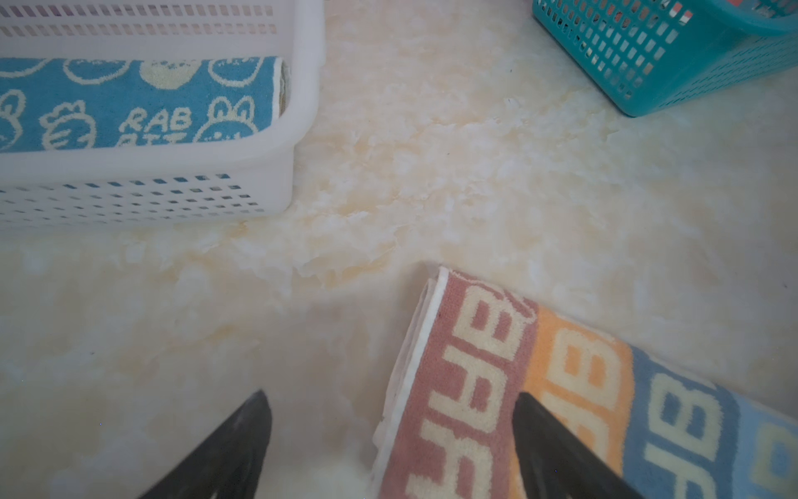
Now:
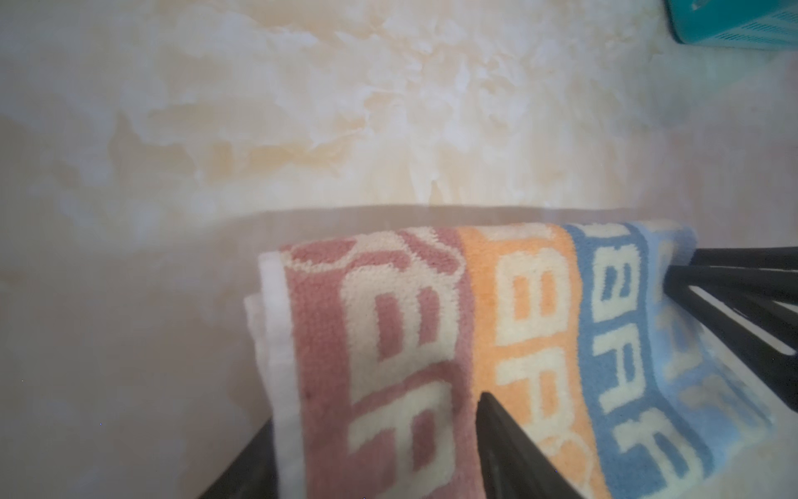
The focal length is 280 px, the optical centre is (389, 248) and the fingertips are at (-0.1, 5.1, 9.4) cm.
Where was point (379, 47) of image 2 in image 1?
[398, 205]
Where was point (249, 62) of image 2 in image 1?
[340, 233]
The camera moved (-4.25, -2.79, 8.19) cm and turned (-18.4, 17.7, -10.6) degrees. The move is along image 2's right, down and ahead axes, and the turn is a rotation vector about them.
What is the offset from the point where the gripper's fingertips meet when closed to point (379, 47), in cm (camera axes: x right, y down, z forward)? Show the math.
In image 1: (398, 205)
Lens distortion: small
With the camera's turn undone = (398, 205) rotated by (18.4, -17.7, 10.6) degrees = (324, 95)
Disparity in x = 324 - 379 = -55 px
Pixels from centre = 324 - 389 = -65 px
Depth = (focal length * move right - pixels from centre * move ahead) / disparity = (280 * (-4.25) - (-65) * 8.19) / (-55) = (-1190 - (-532.35)) / (-55) = -657.65 / (-55) = 12.0 cm
Right of the camera ≈ -0.4 cm
Down from the camera ≈ -8.1 cm
Offset = (right, down, depth) - fingertips = (-0.4, -8.1, 12.0) - (-0.1, 5.1, 9.4) = (-0.3, -13.2, 2.6) cm
Between the fingers? no
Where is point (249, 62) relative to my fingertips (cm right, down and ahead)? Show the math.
In image 1: (340, 233)
Lens distortion: small, but non-square pixels can throw off triangulation
Estimated depth ≈ 9.7 cm
Right of the camera ≈ -4.8 cm
Down from the camera ≈ -6.0 cm
Offset = (right, down, depth) - fingertips = (-4.8, -6.0, 9.7) - (-0.1, 5.1, 9.4) = (-4.7, -11.1, 0.3) cm
Between the fingers? no
